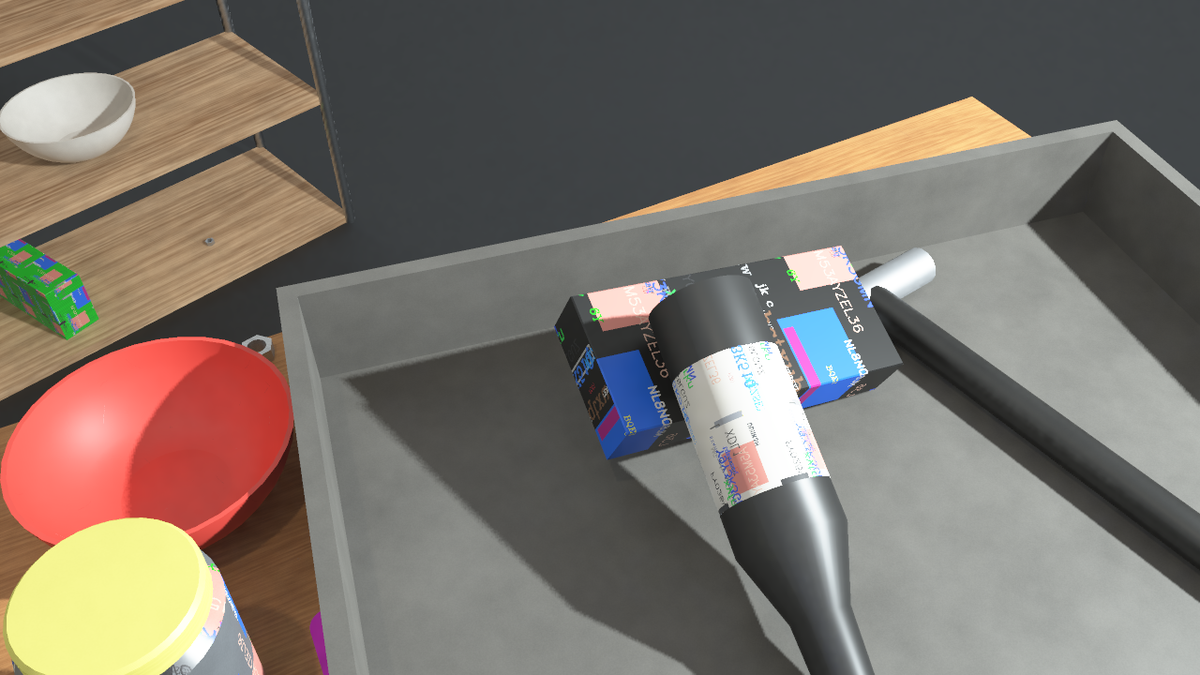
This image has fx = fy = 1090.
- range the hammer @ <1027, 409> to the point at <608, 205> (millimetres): 1249
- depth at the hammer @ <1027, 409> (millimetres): 652
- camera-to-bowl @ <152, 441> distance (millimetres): 669
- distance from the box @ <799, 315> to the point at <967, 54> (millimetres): 1747
